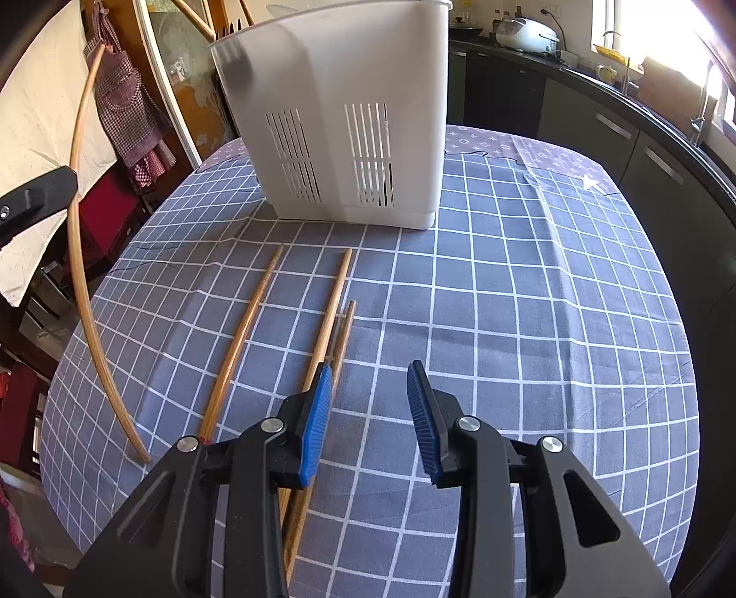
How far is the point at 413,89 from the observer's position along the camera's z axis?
11.4 cm

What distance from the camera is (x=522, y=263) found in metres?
0.176

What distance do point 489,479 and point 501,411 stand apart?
0.082m

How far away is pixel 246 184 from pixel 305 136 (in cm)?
16.1

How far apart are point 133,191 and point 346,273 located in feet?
4.907

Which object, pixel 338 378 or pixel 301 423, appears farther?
pixel 338 378

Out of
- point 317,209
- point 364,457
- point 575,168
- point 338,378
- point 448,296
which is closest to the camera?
point 364,457

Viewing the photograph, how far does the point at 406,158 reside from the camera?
15.3 centimetres

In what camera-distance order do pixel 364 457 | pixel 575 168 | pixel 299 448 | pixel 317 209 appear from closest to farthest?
pixel 299 448 → pixel 364 457 → pixel 317 209 → pixel 575 168

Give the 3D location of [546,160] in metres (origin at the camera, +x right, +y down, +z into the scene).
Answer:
(0.220, -0.174, 0.261)

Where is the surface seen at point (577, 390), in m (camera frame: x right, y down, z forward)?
(0.120, 0.049, 0.123)

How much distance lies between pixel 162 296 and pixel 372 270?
0.181 m

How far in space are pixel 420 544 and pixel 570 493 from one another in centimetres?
8.1

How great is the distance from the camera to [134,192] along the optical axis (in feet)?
3.230

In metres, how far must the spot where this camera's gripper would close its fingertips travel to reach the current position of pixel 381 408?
0.019

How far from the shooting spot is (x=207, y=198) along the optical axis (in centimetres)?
28.0

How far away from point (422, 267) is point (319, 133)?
0.109m

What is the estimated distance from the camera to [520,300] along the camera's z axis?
16.0 centimetres

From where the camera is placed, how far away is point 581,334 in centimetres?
14.1

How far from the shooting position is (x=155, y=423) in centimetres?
13.6

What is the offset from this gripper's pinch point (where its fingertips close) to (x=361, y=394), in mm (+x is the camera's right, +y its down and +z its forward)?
(-3, 10, 12)

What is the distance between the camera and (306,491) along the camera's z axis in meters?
0.113

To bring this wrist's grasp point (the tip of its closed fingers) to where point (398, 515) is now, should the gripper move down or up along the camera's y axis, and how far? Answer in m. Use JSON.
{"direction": "down", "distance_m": 0.062}

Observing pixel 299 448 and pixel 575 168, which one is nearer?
pixel 299 448

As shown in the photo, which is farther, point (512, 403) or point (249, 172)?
point (249, 172)

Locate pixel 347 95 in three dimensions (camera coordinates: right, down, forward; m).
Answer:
(-0.010, -0.114, 0.124)

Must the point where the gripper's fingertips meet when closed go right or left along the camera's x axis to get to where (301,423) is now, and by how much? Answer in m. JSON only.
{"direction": "left", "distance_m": 0.021}
